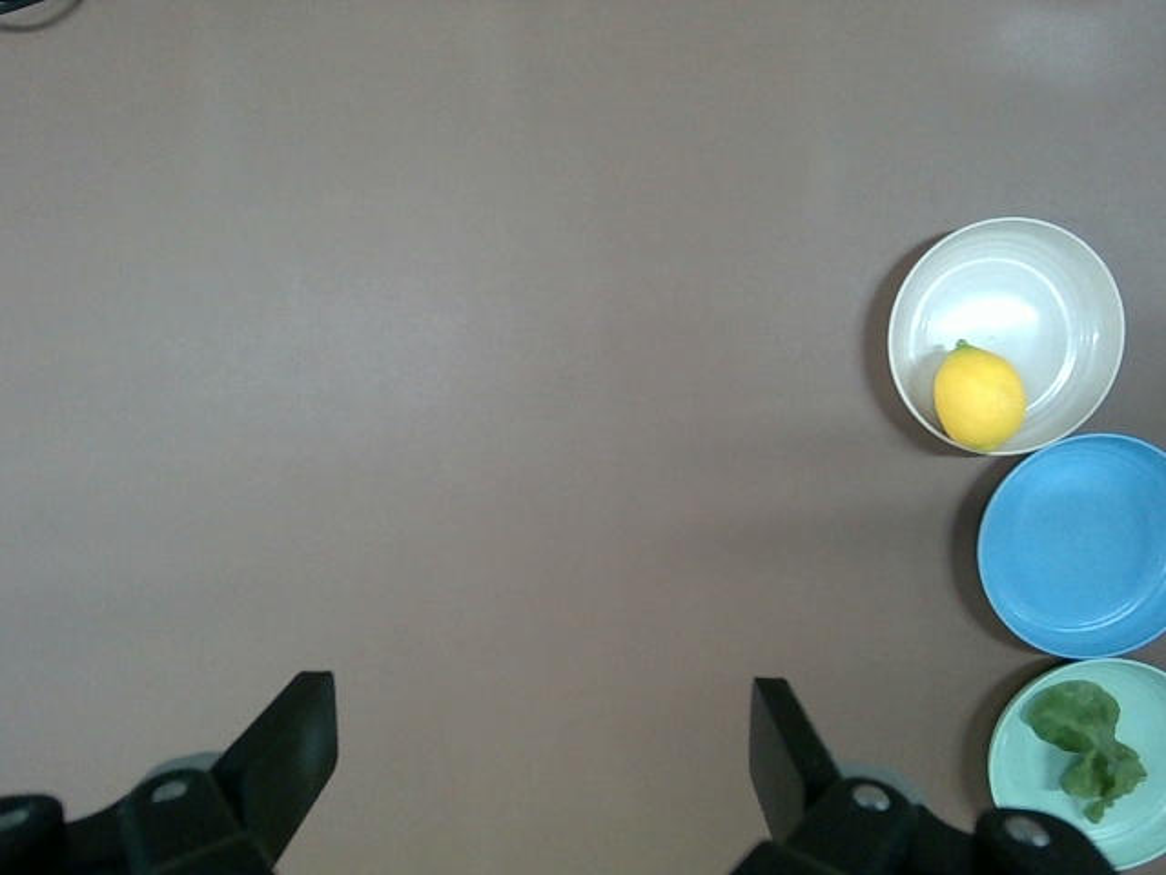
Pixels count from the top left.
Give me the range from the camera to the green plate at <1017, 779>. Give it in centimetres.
63.4 cm
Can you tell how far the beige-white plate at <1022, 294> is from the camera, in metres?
0.601 m
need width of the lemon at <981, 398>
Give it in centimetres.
7.5 cm
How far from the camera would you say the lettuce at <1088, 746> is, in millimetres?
612 mm
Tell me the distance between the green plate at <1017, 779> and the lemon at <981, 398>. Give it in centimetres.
35.7 cm
